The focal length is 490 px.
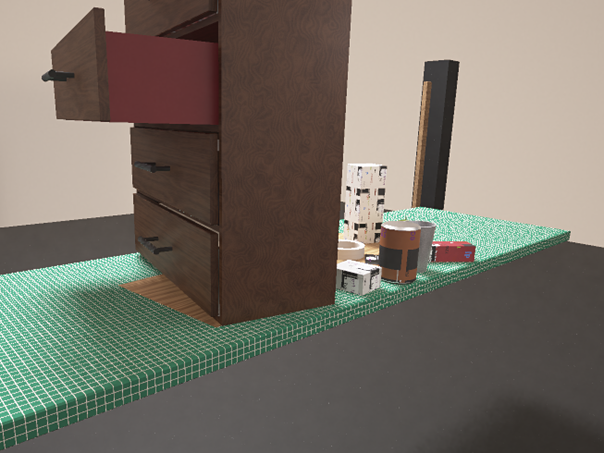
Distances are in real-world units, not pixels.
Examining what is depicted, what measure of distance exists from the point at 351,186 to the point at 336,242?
473mm

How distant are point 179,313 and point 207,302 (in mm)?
62

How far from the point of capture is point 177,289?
85.3 cm

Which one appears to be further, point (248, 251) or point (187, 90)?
point (248, 251)

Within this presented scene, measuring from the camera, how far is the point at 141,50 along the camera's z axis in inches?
23.34

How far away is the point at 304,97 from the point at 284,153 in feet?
0.276

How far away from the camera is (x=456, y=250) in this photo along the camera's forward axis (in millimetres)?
1101

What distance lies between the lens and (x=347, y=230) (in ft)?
4.167

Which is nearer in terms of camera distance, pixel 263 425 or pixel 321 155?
pixel 321 155

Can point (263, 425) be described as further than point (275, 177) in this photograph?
Yes

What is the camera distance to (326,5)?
27.60 inches

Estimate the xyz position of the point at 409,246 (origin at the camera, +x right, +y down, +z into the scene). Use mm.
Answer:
(198, 37, 917)

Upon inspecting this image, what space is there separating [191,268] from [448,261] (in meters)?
0.603

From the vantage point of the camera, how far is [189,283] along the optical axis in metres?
0.780

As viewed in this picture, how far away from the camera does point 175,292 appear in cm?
83.8

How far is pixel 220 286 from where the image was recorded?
699mm

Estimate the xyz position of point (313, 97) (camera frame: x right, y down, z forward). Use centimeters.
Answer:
(1.6, -18.6, 71.7)

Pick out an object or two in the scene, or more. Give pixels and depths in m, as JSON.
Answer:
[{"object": "box", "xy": [358, 277], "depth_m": 0.863}, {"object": "can", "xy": [399, 251], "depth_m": 0.918}]
